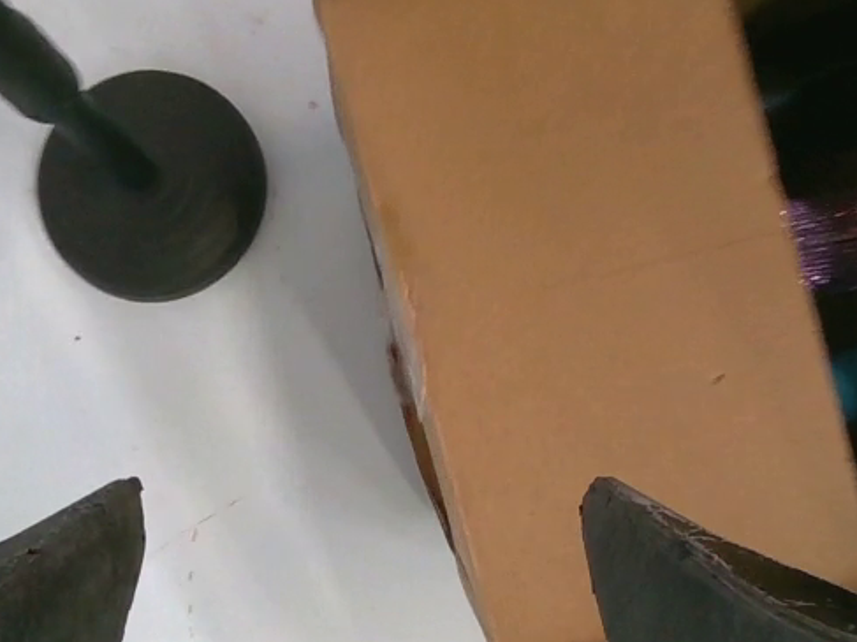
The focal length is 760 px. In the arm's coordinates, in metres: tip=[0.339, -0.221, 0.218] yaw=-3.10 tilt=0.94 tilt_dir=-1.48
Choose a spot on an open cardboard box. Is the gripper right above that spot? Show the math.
Open cardboard box: pixel (604, 296)
Where the gripper would land: (398, 470)
Offset right in the image ≈ 0.065 m
Offset up in the image ≈ 0.053 m
Image right, in the arm's axes = (cos(yaw), sin(yaw)) = (cos(-3.10), sin(-3.10)) = (-0.999, -0.042)
Image up, in the arm's axes = (-sin(yaw), cos(yaw)) = (0.042, -0.999)
Move = offset right × image right + offset up × image up = 0.065 × (-0.999, -0.042) + 0.053 × (0.042, -0.999) = (-0.063, -0.056) m
Target = tip + move = (0.339, -0.221) + (-0.063, -0.056) = (0.276, -0.277) m
Distance to move = √((-0.063)² + (-0.056)²) = 0.084 m
Lined up (within 0.02 m)? 0.084 ≥ 0.02, so no
